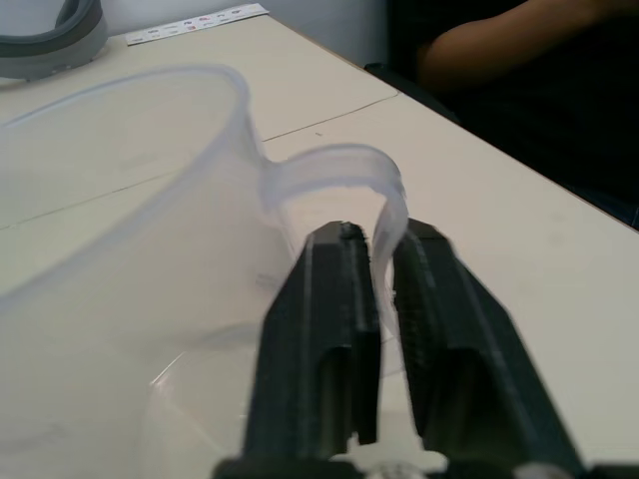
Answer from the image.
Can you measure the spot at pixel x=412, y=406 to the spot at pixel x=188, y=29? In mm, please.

646

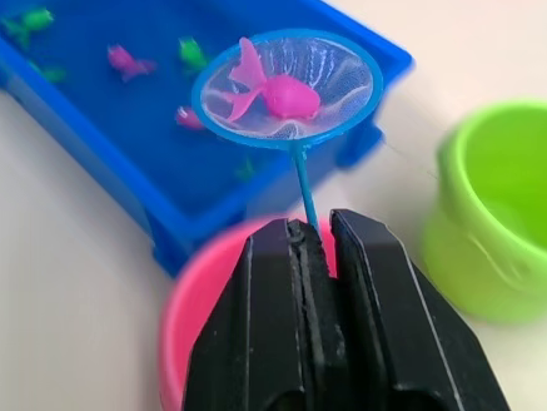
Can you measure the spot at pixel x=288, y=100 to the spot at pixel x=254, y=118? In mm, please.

16

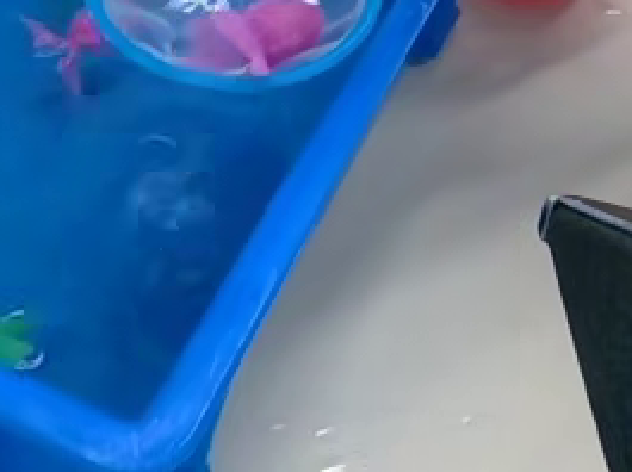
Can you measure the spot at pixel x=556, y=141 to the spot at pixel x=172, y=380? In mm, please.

216

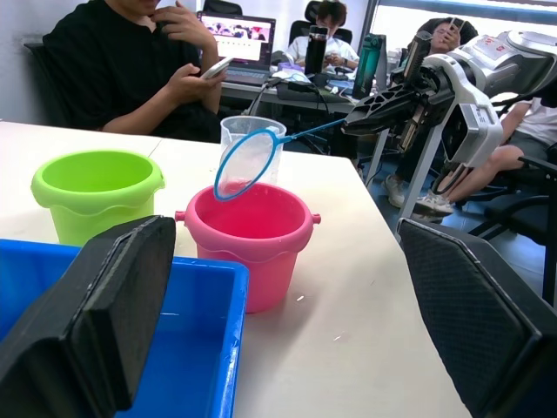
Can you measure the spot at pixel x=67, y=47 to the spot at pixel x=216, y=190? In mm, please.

743

